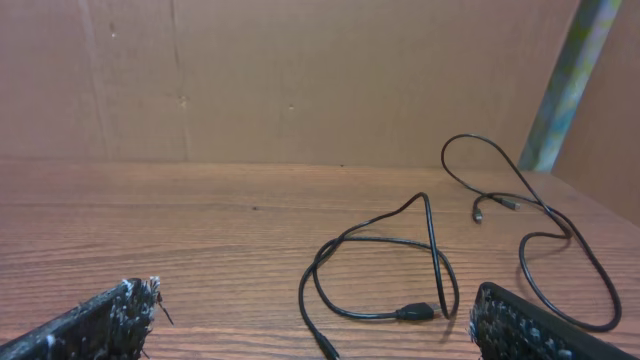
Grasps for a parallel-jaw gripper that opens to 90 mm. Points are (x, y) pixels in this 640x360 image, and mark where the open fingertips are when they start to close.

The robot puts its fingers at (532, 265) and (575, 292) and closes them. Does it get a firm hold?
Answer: No

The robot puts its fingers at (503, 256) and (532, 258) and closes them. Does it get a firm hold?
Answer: Yes

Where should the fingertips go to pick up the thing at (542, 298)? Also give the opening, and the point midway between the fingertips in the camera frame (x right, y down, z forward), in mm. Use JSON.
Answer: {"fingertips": [[503, 255], [530, 262]], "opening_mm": 30, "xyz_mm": [245, 98, 393]}

